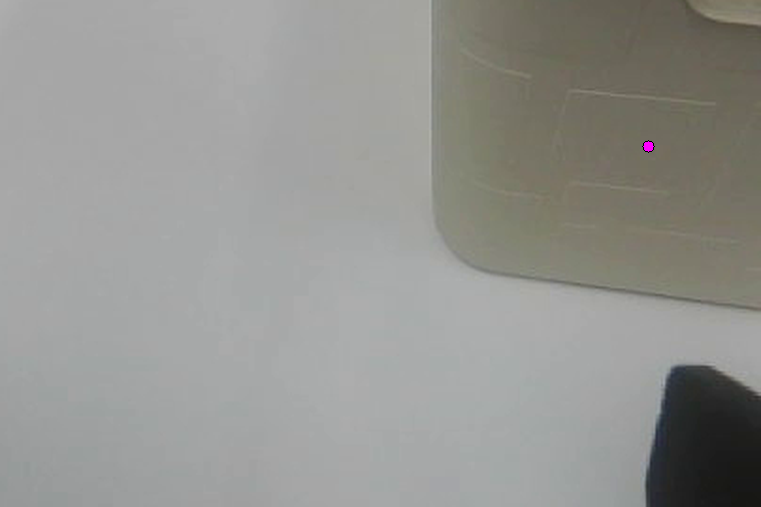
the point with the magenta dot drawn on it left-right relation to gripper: Right.
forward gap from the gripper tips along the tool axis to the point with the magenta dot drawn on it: 20 centimetres.
